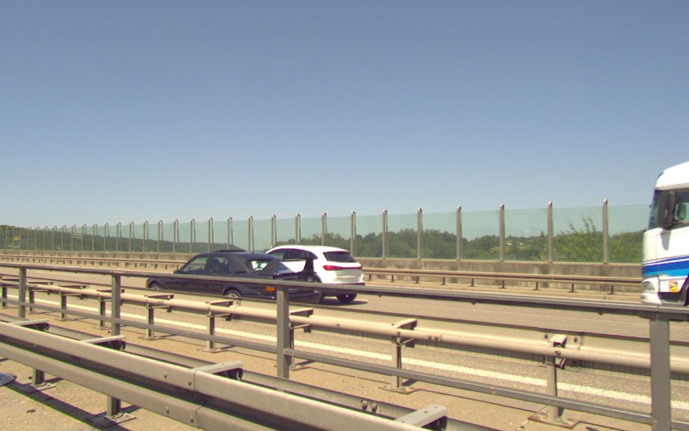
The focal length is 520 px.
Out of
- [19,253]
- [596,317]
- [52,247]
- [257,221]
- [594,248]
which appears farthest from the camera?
[19,253]

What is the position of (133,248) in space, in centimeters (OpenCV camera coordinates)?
(-1744, 262, 4126)

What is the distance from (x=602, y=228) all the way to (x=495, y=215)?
4219mm

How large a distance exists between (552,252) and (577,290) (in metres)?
21.4

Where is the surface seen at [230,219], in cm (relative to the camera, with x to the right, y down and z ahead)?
(-770, 24, 3445)

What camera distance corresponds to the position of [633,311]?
14.4m

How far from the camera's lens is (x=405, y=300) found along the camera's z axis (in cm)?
792

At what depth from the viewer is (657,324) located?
1152cm

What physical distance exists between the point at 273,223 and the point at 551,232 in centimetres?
1598

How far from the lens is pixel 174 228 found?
37819 millimetres

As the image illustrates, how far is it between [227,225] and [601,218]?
21700 millimetres

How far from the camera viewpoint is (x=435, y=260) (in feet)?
26.1

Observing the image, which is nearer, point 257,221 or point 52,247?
point 257,221

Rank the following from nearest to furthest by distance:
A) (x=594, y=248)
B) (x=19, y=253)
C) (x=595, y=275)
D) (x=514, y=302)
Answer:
(x=514, y=302) < (x=595, y=275) < (x=594, y=248) < (x=19, y=253)

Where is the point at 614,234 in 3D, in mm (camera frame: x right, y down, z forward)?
(10446, 728, 21589)

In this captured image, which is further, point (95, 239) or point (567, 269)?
point (95, 239)

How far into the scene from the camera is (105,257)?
1686 inches

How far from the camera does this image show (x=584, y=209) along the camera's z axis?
877 inches

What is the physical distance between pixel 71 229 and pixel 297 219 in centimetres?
2786

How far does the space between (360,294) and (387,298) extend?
506 millimetres

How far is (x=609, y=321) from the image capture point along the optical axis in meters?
11.6

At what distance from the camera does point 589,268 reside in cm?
2189
